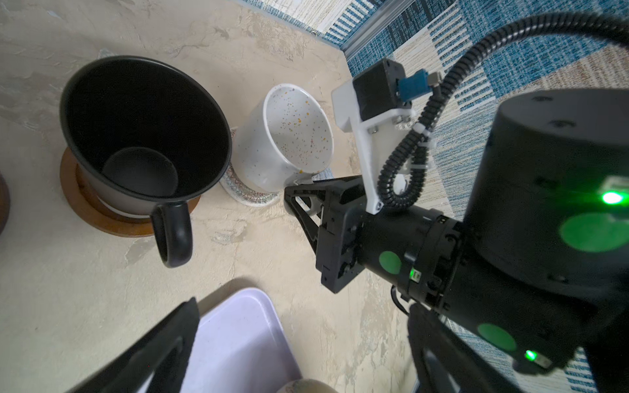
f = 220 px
How far off is the black mug at pixel 145,126 from the fingertips in each gripper direction, in centimetres?
13.2 centimeters to the left, then 4.8 centimeters up, then 13.2 centimeters forward
